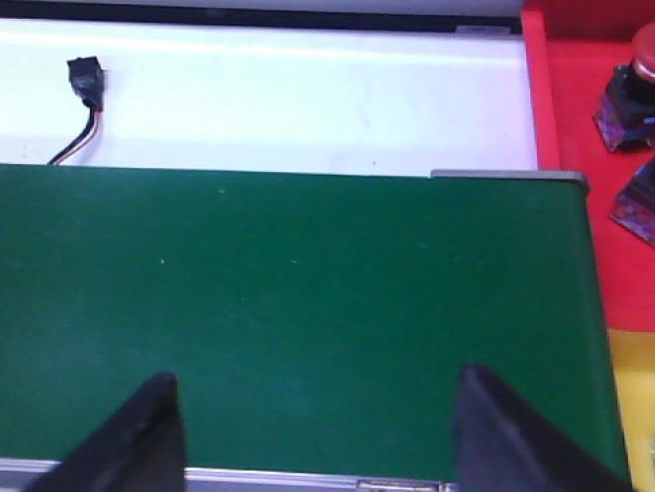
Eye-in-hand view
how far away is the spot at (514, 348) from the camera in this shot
29.4 cm
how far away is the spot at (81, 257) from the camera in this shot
31.7 cm
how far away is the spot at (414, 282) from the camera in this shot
31.0 cm
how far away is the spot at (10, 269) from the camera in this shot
31.4 cm
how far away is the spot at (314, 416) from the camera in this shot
28.1 cm
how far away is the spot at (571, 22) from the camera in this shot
45.4 cm
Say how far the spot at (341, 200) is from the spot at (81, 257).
12.9 cm
